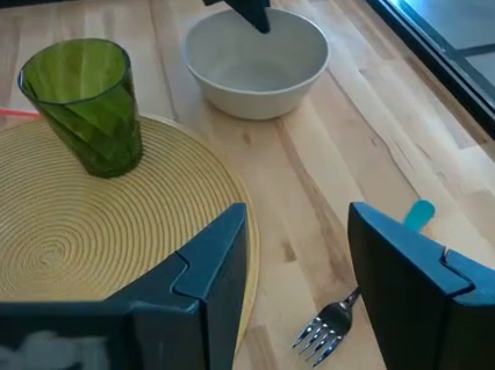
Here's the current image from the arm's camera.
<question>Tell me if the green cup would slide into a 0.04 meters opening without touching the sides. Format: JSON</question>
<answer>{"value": false}</answer>
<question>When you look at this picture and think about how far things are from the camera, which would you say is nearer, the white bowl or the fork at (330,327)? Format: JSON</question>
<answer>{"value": "fork"}</answer>
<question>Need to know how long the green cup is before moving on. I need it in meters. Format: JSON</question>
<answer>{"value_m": 0.127}</answer>
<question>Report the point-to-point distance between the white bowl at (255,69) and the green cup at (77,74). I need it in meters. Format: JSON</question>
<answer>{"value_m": 0.224}</answer>
